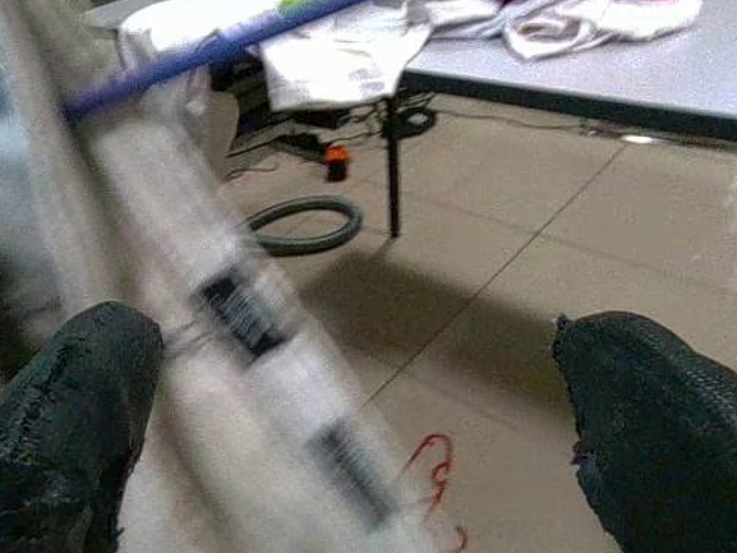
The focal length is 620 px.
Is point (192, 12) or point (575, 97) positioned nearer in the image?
point (575, 97)

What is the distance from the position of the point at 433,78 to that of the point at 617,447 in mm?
446

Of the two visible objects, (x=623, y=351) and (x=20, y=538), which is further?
(x=623, y=351)

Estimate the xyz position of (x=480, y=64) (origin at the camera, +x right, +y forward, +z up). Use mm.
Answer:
(87, 491, 166)

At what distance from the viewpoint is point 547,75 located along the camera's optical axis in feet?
1.51

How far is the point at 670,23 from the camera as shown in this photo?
504 mm

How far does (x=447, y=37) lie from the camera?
54.2cm

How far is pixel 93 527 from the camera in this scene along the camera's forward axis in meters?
0.07

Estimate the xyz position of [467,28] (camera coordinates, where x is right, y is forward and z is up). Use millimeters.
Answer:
(83, 532, 212)

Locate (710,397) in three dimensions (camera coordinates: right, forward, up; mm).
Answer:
(39, 73, -14)

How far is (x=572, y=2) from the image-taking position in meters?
0.50

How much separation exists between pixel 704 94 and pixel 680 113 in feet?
0.11

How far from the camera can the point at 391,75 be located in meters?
0.51

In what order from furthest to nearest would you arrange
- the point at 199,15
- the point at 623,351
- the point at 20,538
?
1. the point at 199,15
2. the point at 623,351
3. the point at 20,538

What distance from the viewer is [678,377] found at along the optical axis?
0.254 ft

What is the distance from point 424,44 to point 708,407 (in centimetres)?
52.4

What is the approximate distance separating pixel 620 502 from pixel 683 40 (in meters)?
0.52

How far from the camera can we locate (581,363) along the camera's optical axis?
9.2 centimetres

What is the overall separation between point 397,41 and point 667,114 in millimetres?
236

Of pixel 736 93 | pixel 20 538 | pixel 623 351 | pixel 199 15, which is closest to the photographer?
pixel 20 538

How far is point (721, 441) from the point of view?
0.07 meters

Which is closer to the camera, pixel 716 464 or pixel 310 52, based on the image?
pixel 716 464
